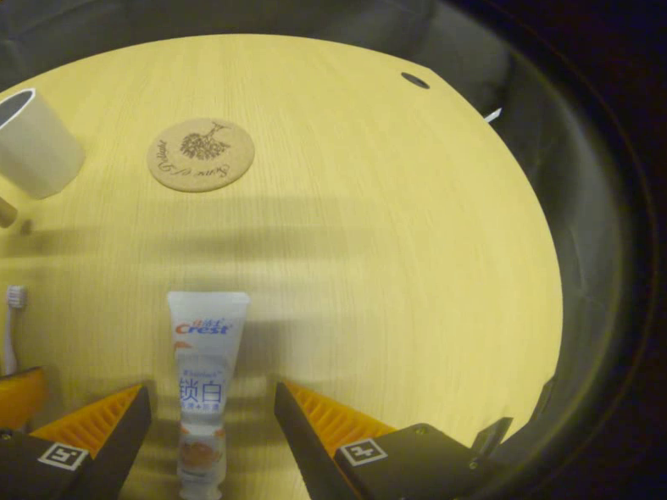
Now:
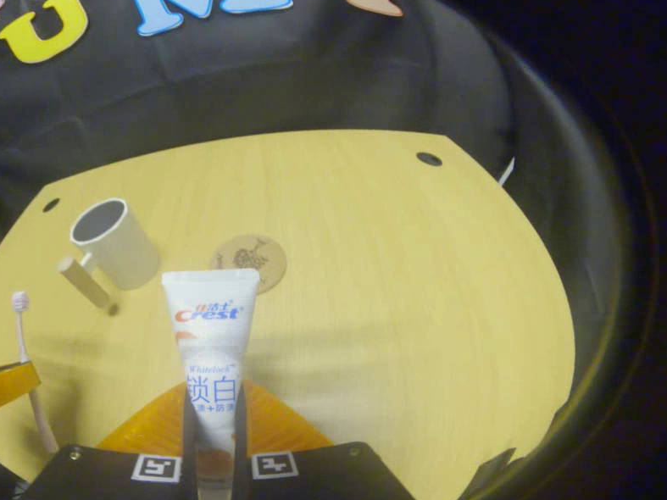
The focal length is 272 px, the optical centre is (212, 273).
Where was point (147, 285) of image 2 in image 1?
[67, 188]
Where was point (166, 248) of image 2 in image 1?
[93, 141]
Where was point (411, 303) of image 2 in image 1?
[414, 219]
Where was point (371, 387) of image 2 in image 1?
[376, 322]
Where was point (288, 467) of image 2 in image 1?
on the gripper
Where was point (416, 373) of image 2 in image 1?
[425, 306]
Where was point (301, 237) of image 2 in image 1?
[272, 126]
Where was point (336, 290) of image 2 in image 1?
[323, 190]
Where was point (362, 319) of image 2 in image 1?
[359, 230]
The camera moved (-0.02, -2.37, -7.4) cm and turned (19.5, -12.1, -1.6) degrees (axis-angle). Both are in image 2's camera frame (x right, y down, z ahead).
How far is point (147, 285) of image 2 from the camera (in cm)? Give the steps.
In image 1: (67, 188)
Lens distortion: too large to triangulate
Depth by eye ≈ 31.0 cm
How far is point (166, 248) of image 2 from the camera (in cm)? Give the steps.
In image 1: (93, 141)
Lens distortion: too large to triangulate
Depth by eye ≈ 34.3 cm
